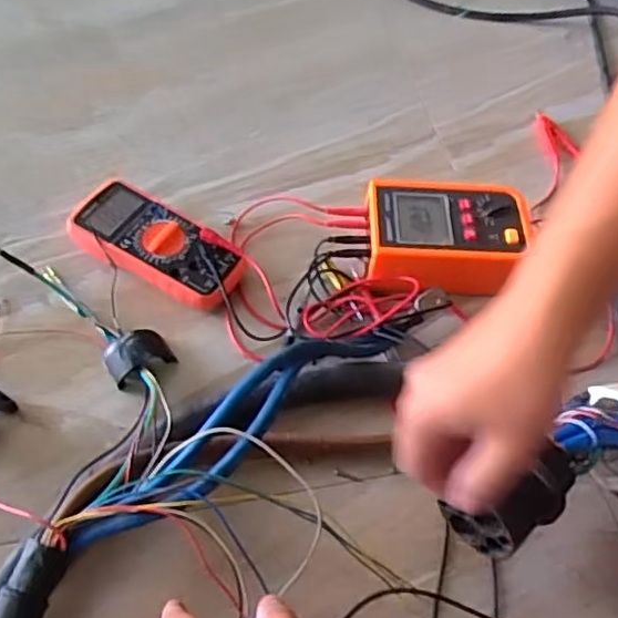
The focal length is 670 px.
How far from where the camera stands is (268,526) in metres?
0.531

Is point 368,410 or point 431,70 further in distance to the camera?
point 431,70

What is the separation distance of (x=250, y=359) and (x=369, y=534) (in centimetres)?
19.3

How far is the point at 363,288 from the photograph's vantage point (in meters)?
0.654

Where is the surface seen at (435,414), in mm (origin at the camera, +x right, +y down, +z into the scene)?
(68, 57, 356)

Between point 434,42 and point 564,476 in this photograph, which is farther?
point 434,42

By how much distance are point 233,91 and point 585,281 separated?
65.7 cm

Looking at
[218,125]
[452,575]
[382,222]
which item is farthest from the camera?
[218,125]

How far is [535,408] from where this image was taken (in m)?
0.333

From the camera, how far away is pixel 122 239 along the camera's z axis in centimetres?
65.3

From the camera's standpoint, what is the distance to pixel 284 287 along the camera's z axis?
0.681 m

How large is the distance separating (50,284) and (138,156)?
0.691 ft

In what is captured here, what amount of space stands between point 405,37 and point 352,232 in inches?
16.13

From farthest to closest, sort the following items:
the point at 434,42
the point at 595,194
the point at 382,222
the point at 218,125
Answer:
the point at 434,42, the point at 218,125, the point at 382,222, the point at 595,194

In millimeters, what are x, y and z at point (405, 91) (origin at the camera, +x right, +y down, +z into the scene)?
(127, -285, 878)

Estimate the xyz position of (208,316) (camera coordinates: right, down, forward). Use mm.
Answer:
(-99, 7, 656)

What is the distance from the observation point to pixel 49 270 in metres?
0.673

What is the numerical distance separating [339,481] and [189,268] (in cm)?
24.7

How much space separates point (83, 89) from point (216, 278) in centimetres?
37.5

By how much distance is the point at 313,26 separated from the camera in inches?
38.10

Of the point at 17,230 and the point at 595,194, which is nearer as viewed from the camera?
the point at 595,194

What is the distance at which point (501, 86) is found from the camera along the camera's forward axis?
90.3 cm

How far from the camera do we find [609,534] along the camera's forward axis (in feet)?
1.828
